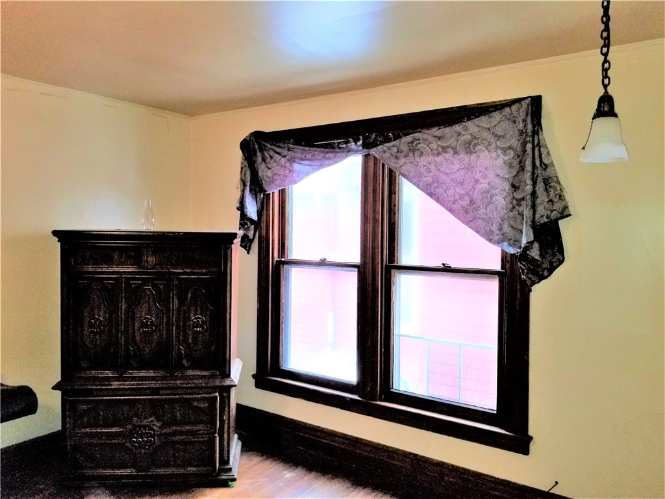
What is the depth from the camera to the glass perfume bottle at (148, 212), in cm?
311.3
